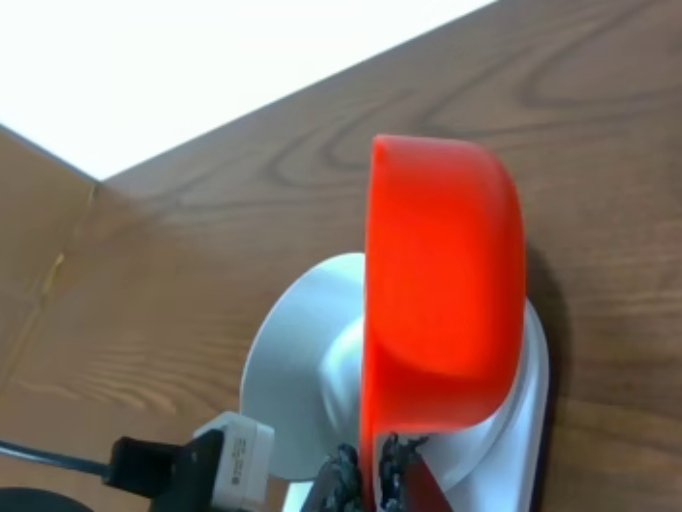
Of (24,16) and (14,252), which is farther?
(14,252)

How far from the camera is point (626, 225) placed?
0.320 m

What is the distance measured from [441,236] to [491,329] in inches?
0.61

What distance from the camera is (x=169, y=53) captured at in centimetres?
68.1

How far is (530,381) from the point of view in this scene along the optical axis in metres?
0.293

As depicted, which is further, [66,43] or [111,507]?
[66,43]

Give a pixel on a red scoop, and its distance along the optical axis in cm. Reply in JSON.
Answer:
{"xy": [443, 286], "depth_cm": 9.1}

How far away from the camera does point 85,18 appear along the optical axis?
0.669 meters

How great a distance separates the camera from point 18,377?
2.907 feet

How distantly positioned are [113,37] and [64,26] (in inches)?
2.20

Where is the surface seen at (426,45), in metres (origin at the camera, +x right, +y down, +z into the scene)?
(0.073, -0.178, 0.536)

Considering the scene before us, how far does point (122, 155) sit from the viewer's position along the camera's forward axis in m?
0.938

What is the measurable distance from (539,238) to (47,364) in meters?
0.702

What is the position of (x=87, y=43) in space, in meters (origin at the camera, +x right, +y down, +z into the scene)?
(-0.279, -0.234, 0.707)

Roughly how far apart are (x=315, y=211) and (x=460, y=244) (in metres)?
0.447

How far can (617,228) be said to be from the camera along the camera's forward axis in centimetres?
32.3

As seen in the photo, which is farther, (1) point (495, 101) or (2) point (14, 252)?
(2) point (14, 252)

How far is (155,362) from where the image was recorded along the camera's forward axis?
0.617 m
